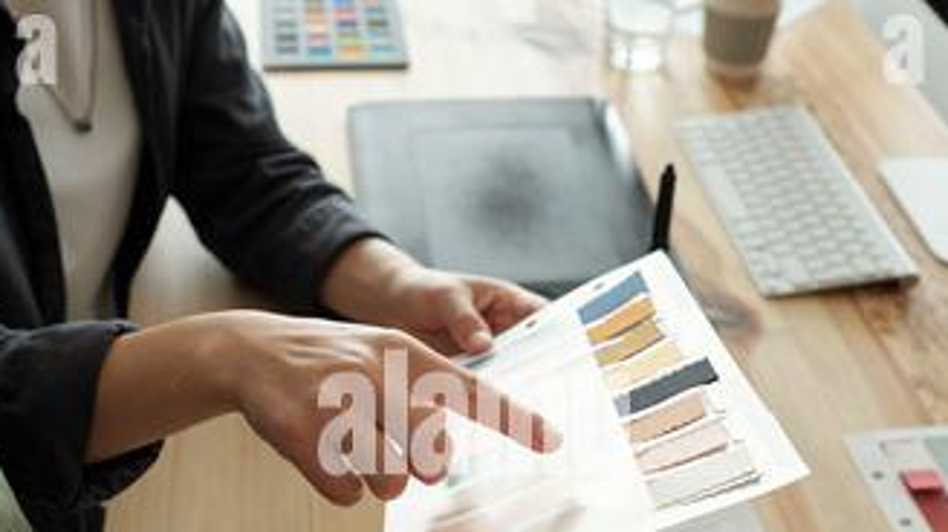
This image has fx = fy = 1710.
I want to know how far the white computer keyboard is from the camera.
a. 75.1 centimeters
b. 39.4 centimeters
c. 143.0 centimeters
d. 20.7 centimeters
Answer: c. 143.0 centimeters
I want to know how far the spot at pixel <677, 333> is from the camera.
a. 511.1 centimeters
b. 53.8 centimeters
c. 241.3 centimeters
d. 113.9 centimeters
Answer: d. 113.9 centimeters
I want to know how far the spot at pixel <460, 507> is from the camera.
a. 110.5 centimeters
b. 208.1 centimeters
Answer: a. 110.5 centimeters
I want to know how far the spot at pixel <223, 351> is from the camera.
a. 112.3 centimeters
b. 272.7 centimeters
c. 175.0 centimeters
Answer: a. 112.3 centimeters
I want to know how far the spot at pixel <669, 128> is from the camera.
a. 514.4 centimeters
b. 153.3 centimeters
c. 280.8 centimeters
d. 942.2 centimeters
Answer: b. 153.3 centimeters
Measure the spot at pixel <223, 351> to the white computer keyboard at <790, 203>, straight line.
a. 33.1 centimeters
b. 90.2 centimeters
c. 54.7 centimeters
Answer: c. 54.7 centimeters
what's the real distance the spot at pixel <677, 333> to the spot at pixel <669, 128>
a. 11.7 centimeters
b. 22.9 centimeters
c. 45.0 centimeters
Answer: c. 45.0 centimeters
